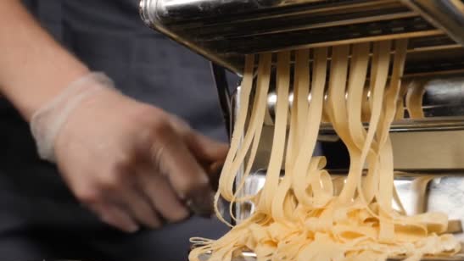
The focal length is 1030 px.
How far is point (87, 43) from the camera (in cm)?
87.5
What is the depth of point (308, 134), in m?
0.605
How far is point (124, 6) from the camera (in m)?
0.876
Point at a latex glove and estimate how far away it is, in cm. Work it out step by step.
Pixel: (128, 158)
Opposite edges: (35, 113), (211, 198)
Apparent size = √((211 − 35)² + (198 − 113)²) = 195 px
Physical size ≈ 14.0 cm
Depth = focal length × physical size / apparent size = 1030 × 14.0 / 195 = 73.9 cm
